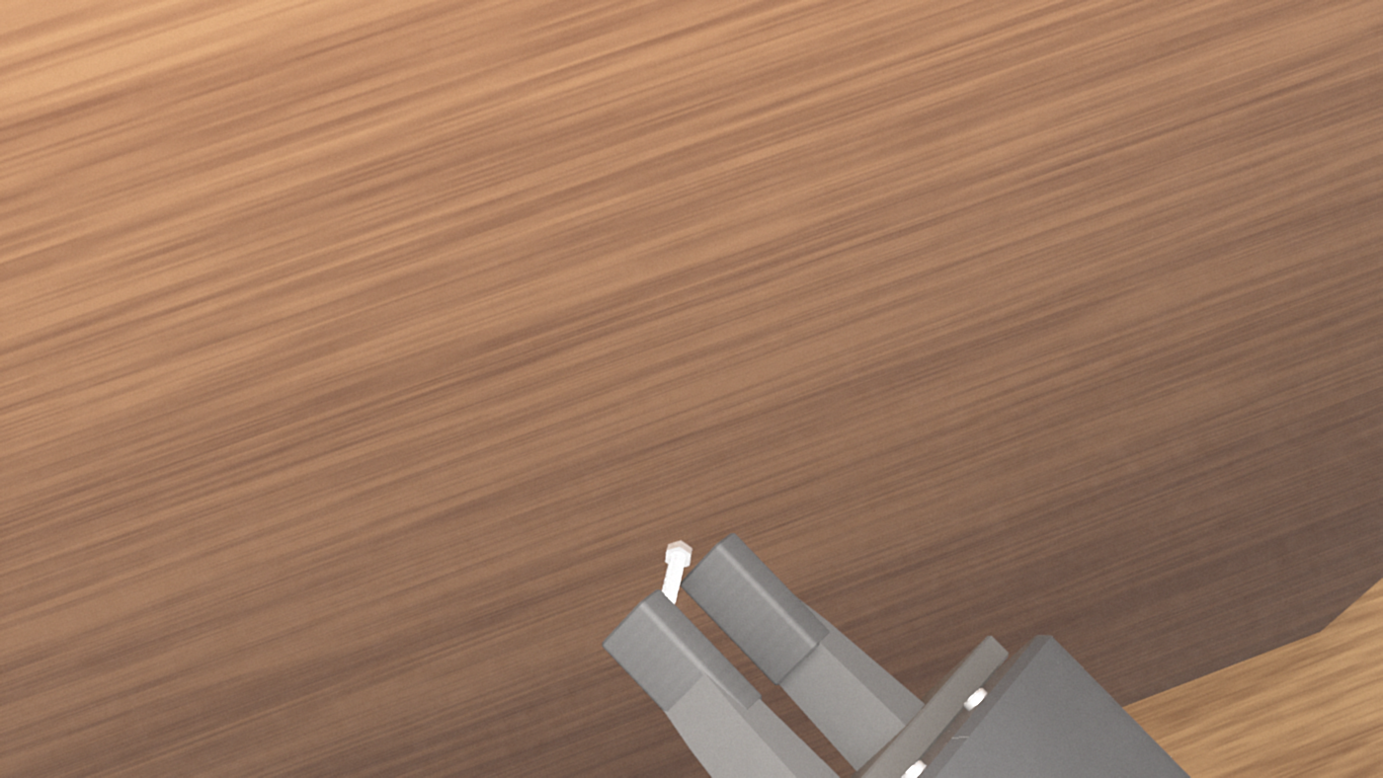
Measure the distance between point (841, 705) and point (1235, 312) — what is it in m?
0.339

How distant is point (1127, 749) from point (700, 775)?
74.8 cm

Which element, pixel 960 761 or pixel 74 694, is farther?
pixel 74 694

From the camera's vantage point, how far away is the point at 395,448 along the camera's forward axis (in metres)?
0.557

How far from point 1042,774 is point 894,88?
0.490ft

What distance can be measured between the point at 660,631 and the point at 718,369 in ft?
0.637

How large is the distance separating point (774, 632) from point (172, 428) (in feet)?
0.490

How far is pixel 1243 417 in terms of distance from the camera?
86.8 cm

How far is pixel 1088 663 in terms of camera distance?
1301 millimetres

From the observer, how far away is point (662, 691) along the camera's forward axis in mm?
408

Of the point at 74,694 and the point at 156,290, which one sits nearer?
the point at 156,290

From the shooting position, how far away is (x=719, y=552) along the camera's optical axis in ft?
1.424

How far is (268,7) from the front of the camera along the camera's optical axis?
1.165ft

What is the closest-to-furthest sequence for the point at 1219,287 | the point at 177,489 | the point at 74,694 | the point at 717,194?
the point at 717,194 < the point at 177,489 < the point at 74,694 < the point at 1219,287

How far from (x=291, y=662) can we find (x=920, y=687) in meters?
0.531

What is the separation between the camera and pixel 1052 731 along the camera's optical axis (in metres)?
0.418

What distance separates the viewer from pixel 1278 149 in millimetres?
596

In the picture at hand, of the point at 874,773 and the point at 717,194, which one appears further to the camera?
the point at 717,194

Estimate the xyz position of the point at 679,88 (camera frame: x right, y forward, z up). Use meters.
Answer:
(-0.002, 0.434, 0.058)

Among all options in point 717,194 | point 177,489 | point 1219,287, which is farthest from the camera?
point 1219,287

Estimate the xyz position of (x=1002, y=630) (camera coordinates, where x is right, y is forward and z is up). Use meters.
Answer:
(0.152, 1.099, -0.118)

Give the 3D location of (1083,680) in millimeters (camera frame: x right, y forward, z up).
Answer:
(77, 438, -57)

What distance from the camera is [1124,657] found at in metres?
1.329
